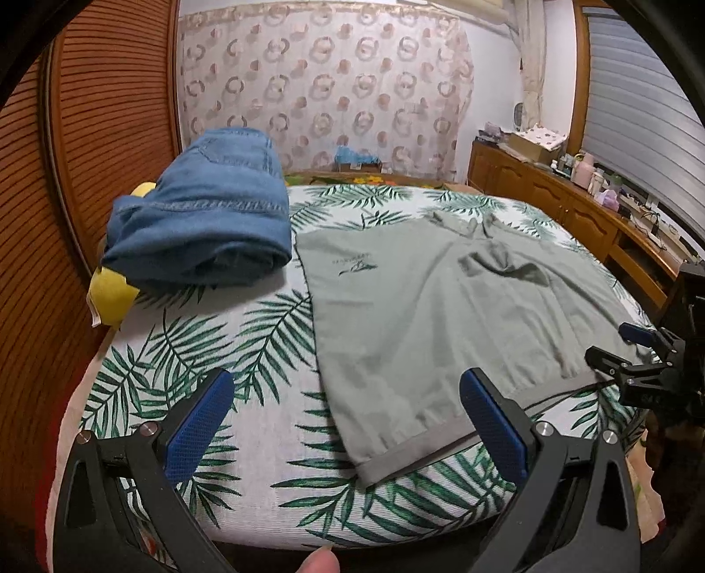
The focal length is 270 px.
Q1. Give me the depth of pixel (464, 136). Roughly is fine.
A1. ~192 cm

Q2. Along the viewing direction, how far away is pixel (510, 175)? Roughly is fine.
A2. ~162 cm

Q3. Work out how far pixel (237, 156) is from the camera's viewpoint. Roughly is fine.
A3. ~29 cm

Q4. Distance from camera: which is greater, pixel (245, 296) or pixel (369, 206)?
A4. Pixel (369, 206)

Q5. What is the distance between pixel (180, 383) and pixel (149, 389), measured point to point? Roughly is fine.
A5. ~3 cm

Q6. Compute the norm of the vector from pixel (245, 296) to pixel (464, 136). Roughly is fine.
A6. ~246 cm

Q7. Straight-line distance, pixel (510, 175) to pixel (369, 206)? Roughly is fine.
A7. ~187 cm

